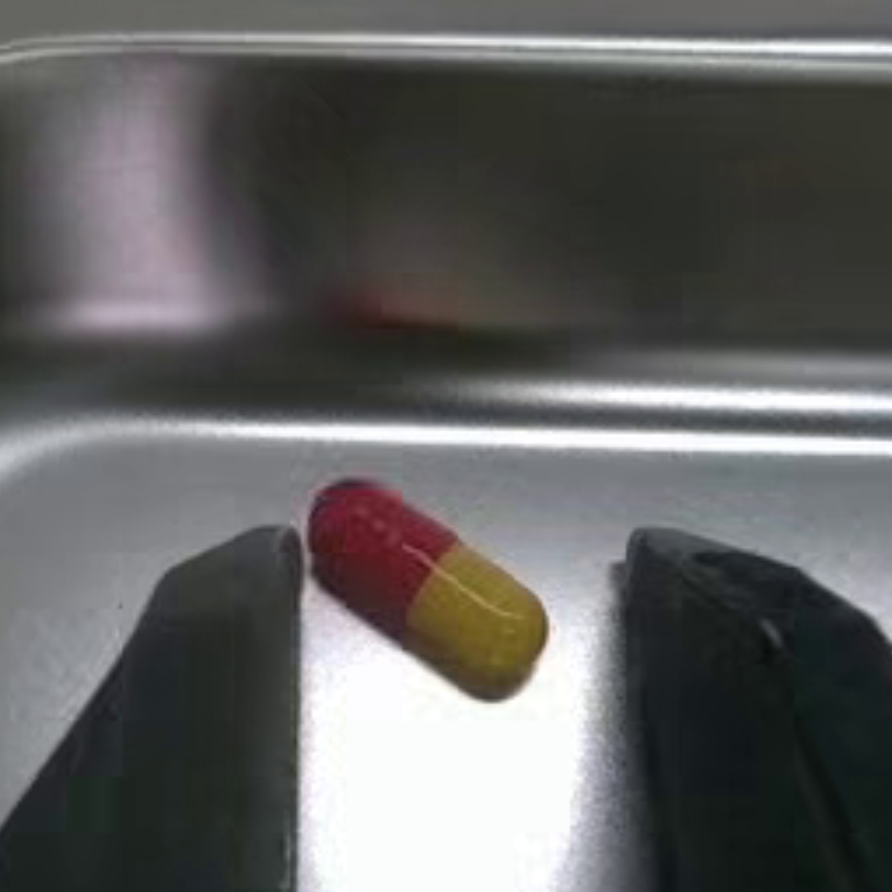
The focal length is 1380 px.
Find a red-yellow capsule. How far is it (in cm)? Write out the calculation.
Pixel: (428, 585)
Edge pixels: (312, 508), (534, 666)
Span in the image = √((534 − 312)² + (666 − 508)²) = 272 px
Real span ≈ 2.0 cm
Distance = focal length × real span / span in the image = 1380 × 2.0 / 272 = 10.1 cm
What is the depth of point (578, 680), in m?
0.10
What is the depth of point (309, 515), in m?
0.10
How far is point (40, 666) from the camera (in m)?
0.10
